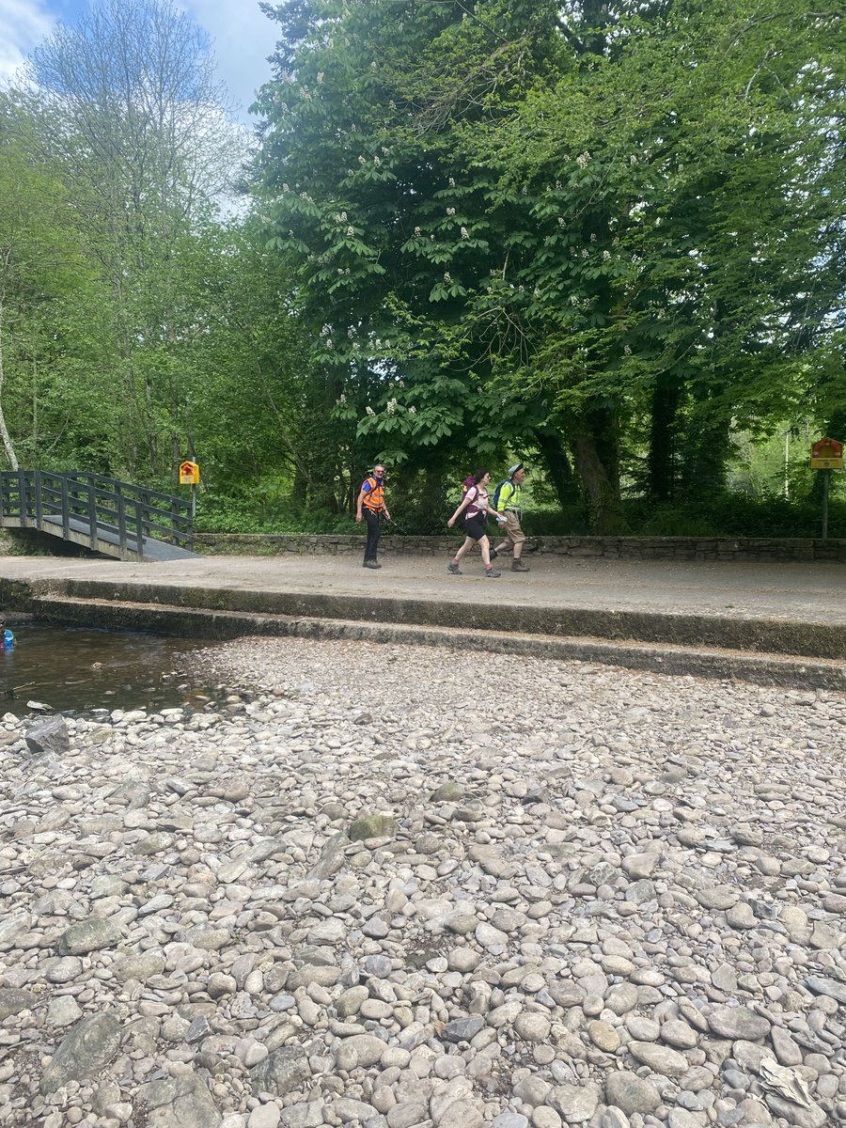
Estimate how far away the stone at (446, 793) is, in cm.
362.7
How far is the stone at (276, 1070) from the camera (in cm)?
191.5
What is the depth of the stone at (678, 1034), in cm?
195.9
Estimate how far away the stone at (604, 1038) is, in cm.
197.7
